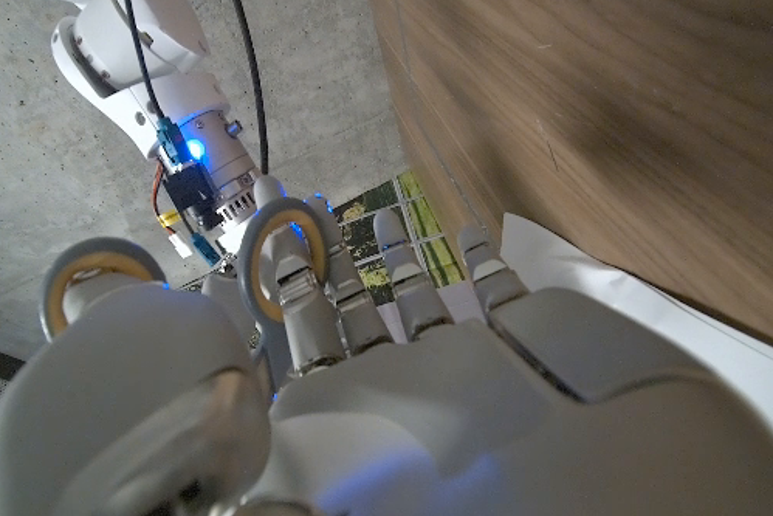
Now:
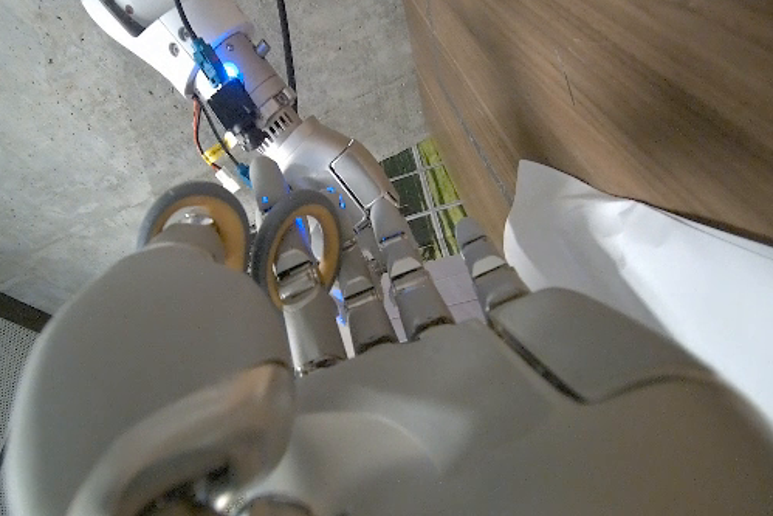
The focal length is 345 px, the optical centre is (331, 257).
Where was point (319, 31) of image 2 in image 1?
[299, 72]
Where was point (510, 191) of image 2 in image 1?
[494, 235]
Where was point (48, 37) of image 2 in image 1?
[20, 80]
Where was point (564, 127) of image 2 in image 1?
[548, 190]
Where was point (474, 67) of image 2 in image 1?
[454, 117]
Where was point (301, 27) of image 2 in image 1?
[280, 68]
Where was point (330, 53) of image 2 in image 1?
[310, 92]
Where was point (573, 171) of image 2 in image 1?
[559, 230]
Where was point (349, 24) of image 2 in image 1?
[328, 65]
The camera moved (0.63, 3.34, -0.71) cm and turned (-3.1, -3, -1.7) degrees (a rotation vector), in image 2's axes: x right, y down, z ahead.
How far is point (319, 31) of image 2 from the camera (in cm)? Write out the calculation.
Match in image 1: (299, 72)
Lens distortion: small, but non-square pixels can throw off triangulation
Estimated depth ≈ 74.7 cm
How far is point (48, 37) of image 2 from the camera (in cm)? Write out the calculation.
Match in image 1: (20, 80)
Lens distortion: small, but non-square pixels can throw off triangulation
Estimated depth ≈ 69.8 cm
